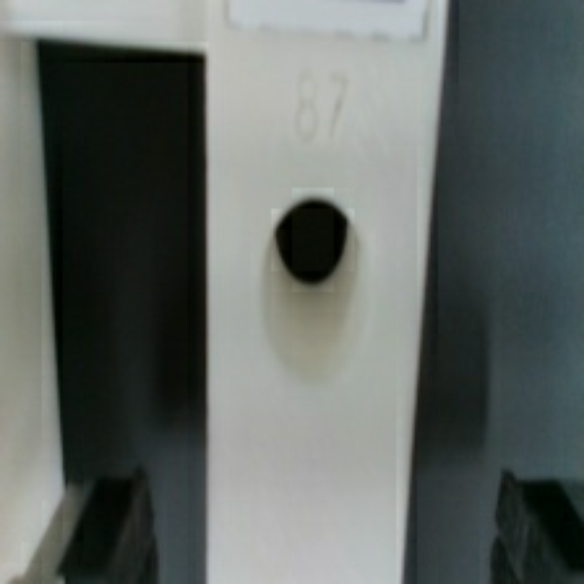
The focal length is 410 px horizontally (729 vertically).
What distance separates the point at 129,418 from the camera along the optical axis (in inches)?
3.72

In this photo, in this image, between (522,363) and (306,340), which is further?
(522,363)

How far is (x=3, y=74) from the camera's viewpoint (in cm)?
7.0

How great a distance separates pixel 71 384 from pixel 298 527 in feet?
0.193

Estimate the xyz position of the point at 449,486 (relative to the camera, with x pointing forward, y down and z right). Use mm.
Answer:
(96, 26, 36)

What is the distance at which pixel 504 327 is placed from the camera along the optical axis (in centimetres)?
9.0

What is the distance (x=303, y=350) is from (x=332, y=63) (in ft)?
0.086

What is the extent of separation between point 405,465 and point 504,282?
4.1 cm

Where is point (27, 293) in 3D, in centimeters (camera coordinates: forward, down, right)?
(7.8, 0.1, -5.0)

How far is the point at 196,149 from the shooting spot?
0.085m

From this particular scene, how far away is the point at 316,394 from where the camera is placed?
2.40 inches

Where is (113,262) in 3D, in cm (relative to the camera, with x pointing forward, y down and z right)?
(8.9, -0.3, -3.9)

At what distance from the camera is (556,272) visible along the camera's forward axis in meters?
0.088

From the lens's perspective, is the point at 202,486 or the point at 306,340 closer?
the point at 306,340

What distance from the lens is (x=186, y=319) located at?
9.1 centimetres

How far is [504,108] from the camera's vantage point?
3.28 inches

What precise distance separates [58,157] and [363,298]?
66mm

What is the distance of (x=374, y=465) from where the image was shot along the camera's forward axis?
0.063 metres

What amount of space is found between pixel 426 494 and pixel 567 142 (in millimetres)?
52

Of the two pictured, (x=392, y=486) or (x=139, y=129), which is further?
(x=139, y=129)

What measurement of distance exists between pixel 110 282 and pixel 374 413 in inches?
2.36
